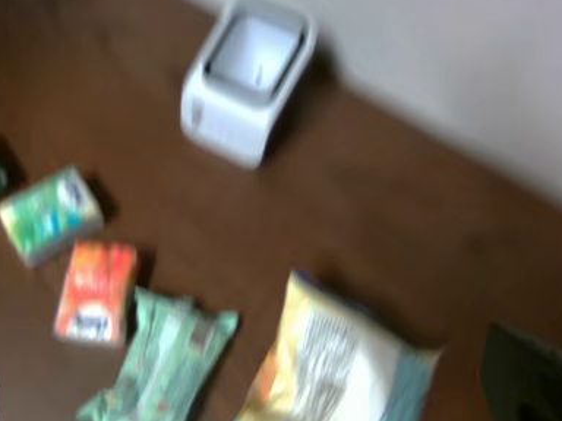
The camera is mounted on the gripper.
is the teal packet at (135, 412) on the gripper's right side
No.
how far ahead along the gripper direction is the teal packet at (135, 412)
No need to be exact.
Around 6 in forward.
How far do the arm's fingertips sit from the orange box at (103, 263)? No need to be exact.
approx 12 in
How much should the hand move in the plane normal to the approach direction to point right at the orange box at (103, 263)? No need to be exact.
Shift 4 in left and 5 in down.
